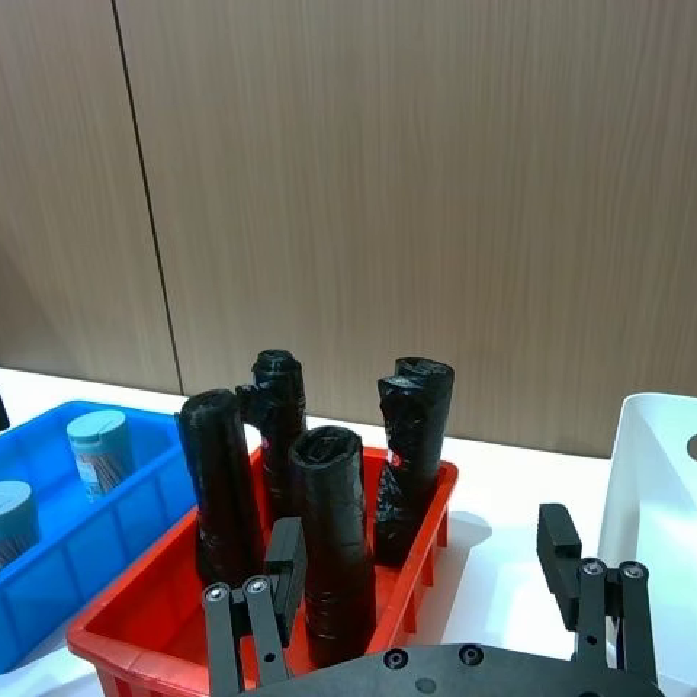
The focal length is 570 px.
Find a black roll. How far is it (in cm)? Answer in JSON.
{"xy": [228, 551], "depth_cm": 39.7}
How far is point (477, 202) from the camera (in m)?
0.562
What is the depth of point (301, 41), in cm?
55.9
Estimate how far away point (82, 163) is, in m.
0.687
